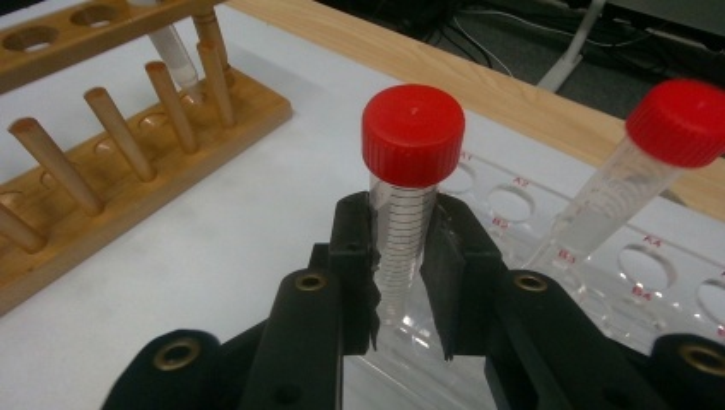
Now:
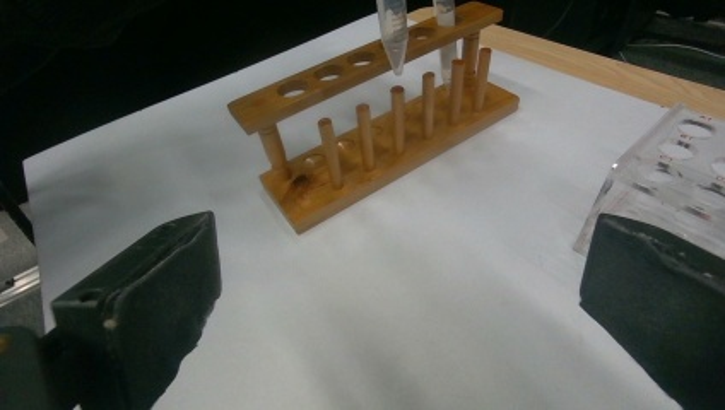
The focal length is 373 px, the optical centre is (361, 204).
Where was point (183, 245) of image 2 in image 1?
on the gripper
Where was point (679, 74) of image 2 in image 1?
[502, 40]
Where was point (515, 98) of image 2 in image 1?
[285, 103]
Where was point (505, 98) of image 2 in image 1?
[271, 103]
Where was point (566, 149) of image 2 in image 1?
[345, 173]
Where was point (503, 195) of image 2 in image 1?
[254, 259]
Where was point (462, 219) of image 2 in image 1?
[189, 311]
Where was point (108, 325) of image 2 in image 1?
on the gripper
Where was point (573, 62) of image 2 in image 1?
[374, 43]
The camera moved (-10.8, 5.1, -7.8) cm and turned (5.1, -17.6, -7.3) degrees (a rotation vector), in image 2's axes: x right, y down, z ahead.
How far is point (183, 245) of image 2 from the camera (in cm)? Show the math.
Match in image 1: it moves with the camera, so can't triangulate
Depth by eye: about 7.2 cm
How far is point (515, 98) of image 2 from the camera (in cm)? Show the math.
Match in image 1: (285, 103)
Lens distortion: small
Corrected for the turn = (285, 103) rotated by (-5.1, 17.6, 7.3) degrees = (412, 138)
Disparity in x = 412 - 515 = -103 px
Pixels from centre = 412 - 361 = 51 px
Depth = (focal length * move right - pixels from centre * move ahead) / disparity = (373 * (-10.8) - 51 * (-7.8)) / (-103) = (-4028.4 - (-397.8)) / (-103) = -3630.6 / (-103) = 35.2 cm
